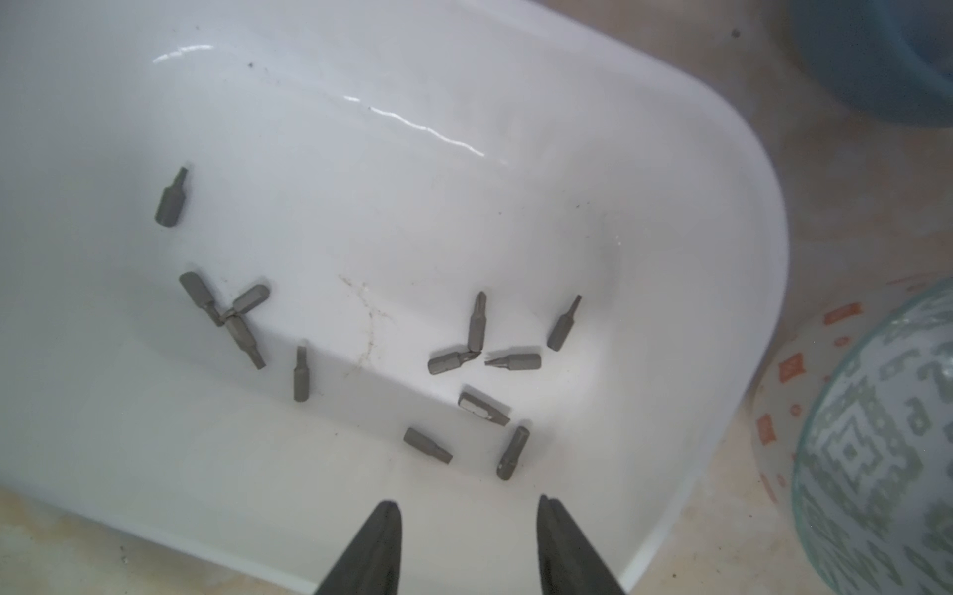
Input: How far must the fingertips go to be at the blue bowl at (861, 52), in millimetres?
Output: 167 millimetres
